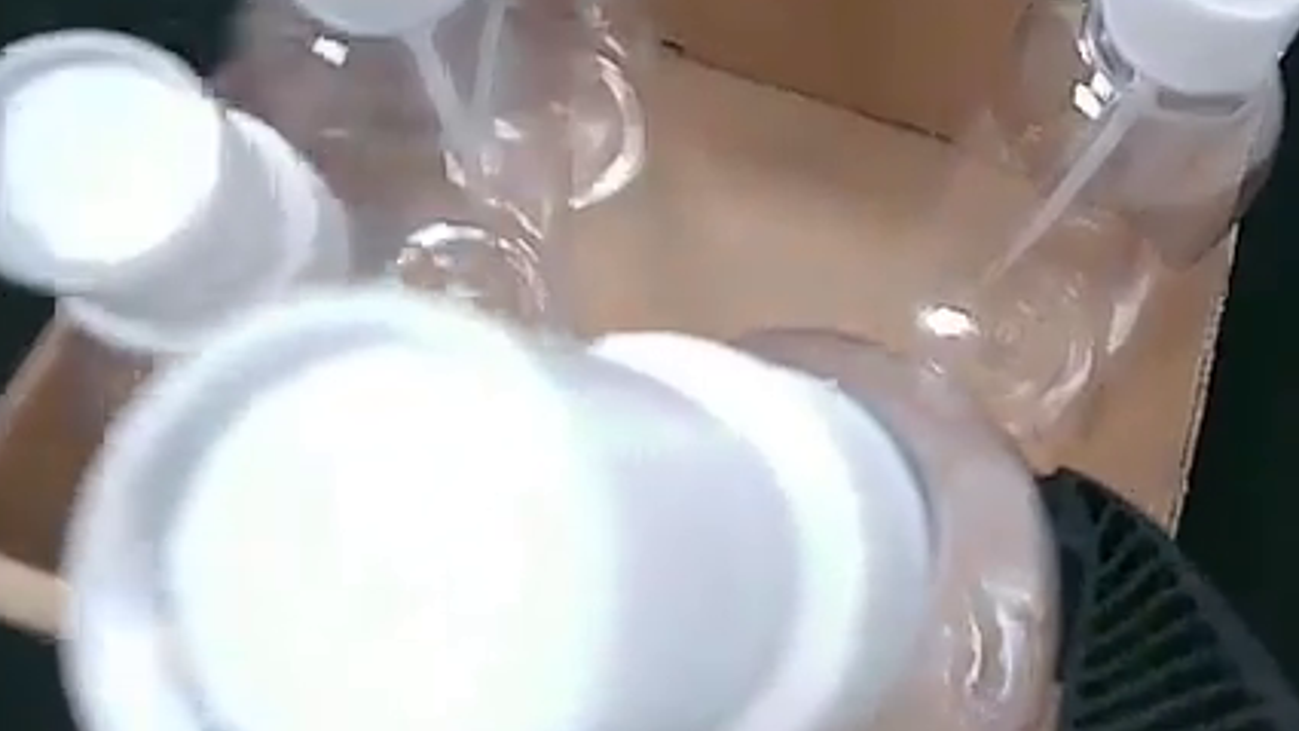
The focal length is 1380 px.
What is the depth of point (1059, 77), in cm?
19.0
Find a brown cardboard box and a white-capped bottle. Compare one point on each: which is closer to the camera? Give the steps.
Brown cardboard box: pixel (832, 25), depth: about 26.0 cm
White-capped bottle: pixel (1104, 175), depth: about 19.5 cm
Compare the depths: 19.5 < 26.0
Closer: white-capped bottle
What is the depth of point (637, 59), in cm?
27.4
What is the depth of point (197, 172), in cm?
10.3
